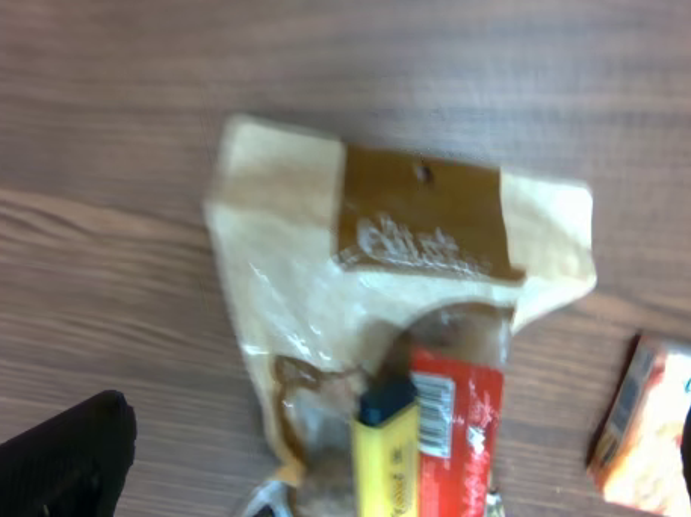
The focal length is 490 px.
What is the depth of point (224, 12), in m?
0.203
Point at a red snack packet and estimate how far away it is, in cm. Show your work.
Pixel: (458, 386)
Endpoints: (421, 432), (496, 432)
Span in pixels = 496 − 421 = 75 px
Physical span ≈ 2.8 cm
Distance from the camera = focal length × physical span / span in pixels = 490 × 2.8 / 75 = 18.3 cm
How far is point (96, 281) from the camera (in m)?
0.219
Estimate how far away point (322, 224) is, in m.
0.175
